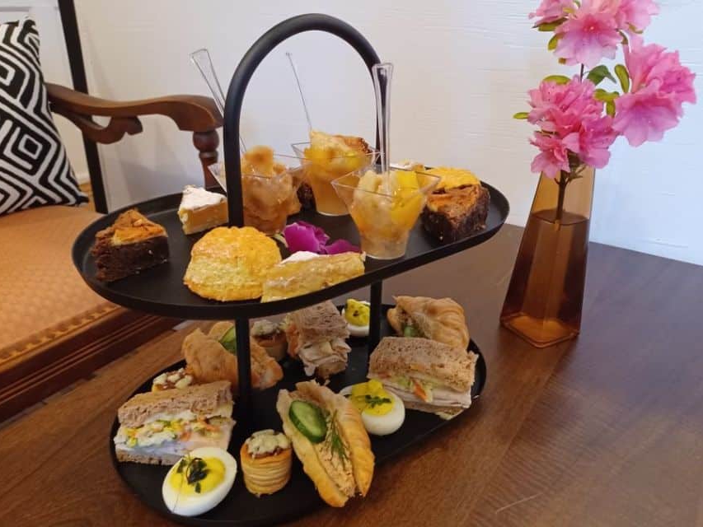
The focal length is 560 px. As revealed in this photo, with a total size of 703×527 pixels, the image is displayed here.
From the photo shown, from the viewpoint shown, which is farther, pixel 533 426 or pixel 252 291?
pixel 533 426

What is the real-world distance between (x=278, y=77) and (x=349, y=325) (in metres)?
0.92

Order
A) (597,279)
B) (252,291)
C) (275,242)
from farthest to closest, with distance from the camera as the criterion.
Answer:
(597,279), (275,242), (252,291)

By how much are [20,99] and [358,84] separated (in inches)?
31.3

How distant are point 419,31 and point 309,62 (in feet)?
1.04

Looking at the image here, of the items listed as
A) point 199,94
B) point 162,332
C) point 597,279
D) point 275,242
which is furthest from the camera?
point 199,94

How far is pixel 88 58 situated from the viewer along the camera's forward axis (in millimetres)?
1892

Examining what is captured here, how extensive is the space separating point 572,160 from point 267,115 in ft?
3.32

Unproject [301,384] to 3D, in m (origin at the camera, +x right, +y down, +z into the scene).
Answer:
(-0.06, 0.14, 0.66)

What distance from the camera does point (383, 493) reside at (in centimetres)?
58

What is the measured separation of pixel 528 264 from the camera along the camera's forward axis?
2.80ft

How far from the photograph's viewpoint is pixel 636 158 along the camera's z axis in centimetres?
109

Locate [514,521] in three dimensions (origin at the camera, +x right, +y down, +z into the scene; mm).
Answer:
(160, 254, 549)

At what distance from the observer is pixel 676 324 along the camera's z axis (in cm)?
89

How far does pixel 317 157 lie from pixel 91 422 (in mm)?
428

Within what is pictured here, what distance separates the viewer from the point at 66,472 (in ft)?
1.97

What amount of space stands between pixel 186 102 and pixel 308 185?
2.20 feet

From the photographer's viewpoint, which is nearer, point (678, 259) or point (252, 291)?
point (252, 291)

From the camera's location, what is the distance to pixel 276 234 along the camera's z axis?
2.24ft

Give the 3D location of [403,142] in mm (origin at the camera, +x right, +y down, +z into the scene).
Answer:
(125, -292, 1342)

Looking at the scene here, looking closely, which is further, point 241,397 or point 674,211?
point 674,211

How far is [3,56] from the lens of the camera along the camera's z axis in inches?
50.8

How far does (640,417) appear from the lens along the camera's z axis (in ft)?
2.27
